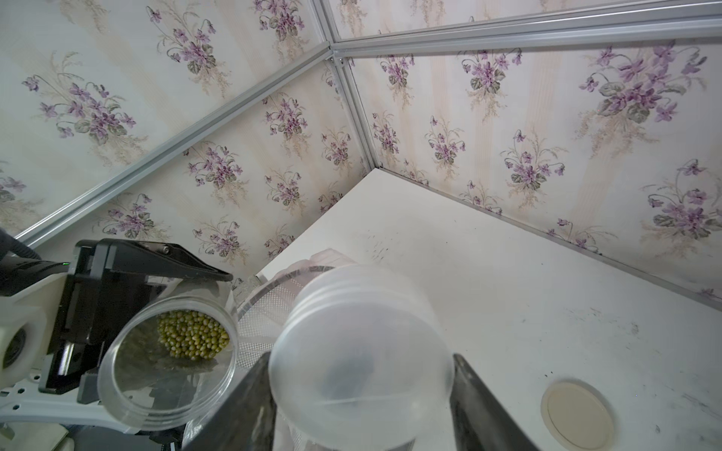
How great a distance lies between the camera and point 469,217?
663 mm

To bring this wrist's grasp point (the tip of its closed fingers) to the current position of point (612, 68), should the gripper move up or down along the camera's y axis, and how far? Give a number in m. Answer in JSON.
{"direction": "up", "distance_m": 0.263}

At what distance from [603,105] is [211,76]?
757 mm

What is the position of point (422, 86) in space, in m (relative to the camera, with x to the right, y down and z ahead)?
(0.144, -0.312, 0.614)

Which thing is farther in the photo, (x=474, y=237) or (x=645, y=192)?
(x=474, y=237)

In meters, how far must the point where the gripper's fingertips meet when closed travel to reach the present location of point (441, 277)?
0.521

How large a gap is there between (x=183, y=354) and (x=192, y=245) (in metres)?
0.607

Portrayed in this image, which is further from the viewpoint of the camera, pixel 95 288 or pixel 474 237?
pixel 474 237

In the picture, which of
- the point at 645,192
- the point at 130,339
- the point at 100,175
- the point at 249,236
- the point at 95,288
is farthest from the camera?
the point at 249,236

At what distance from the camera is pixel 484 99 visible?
53.1 centimetres

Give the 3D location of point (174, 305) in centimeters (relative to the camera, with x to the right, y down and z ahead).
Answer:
(-12.6, 5.1, 16.9)

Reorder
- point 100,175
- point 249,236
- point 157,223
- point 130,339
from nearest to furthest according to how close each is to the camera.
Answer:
point 130,339 < point 100,175 < point 157,223 < point 249,236

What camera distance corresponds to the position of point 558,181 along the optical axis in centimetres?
51.7

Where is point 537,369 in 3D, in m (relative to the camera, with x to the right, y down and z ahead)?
(0.289, 0.226, 0.421)

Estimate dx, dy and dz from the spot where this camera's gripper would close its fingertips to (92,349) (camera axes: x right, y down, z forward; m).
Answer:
(-0.199, 0.035, 0.089)

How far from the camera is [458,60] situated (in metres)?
0.519

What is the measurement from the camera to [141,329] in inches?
6.66

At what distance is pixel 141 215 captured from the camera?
23.29 inches

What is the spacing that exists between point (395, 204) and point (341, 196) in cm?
25.8

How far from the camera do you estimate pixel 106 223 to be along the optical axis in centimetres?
55.6

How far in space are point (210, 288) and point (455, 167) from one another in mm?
646

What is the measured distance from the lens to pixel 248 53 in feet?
1.960

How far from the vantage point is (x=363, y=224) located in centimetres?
77.0

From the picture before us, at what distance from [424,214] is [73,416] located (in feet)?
2.227

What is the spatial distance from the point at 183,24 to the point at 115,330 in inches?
22.91

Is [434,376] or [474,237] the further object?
[474,237]

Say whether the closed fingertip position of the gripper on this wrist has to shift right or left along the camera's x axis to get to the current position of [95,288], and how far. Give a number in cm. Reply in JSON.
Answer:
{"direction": "left", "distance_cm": 19.2}
